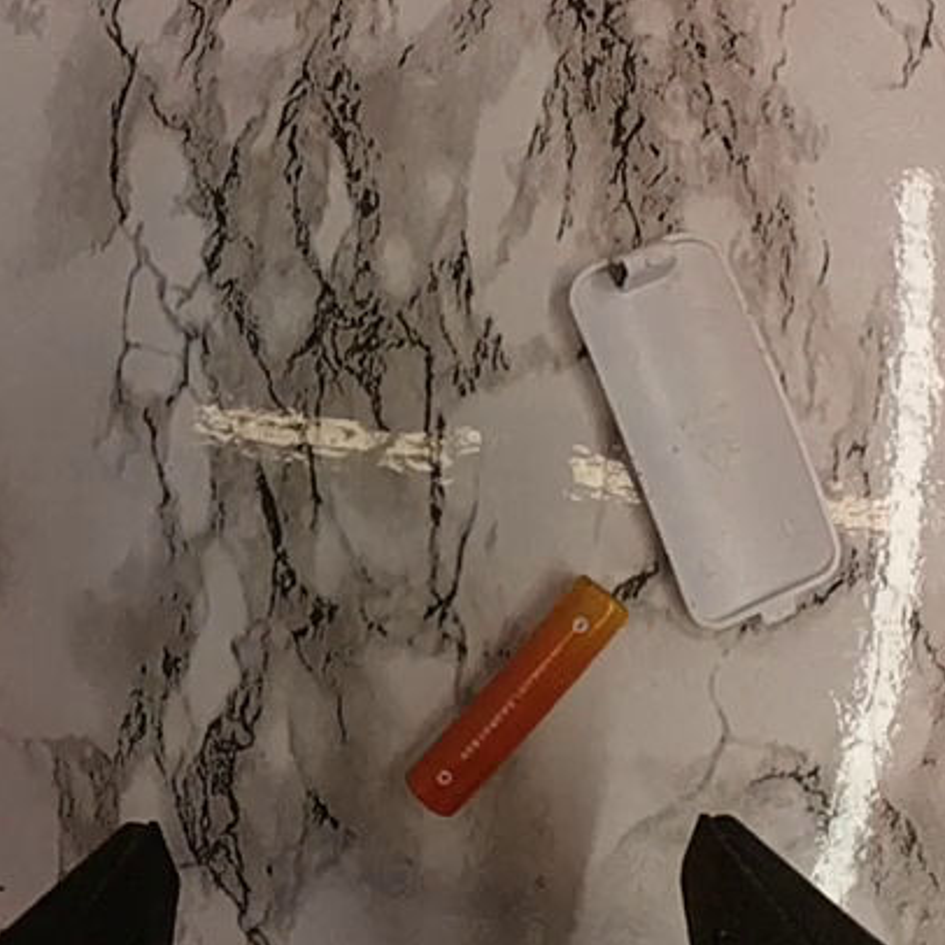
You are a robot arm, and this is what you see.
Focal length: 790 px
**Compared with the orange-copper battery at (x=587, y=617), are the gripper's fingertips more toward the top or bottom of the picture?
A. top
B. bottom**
B.

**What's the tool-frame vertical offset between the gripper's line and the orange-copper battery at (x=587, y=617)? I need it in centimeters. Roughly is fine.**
2 cm up

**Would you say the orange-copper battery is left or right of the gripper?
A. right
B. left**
A.

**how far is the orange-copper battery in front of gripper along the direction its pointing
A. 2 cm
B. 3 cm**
B.

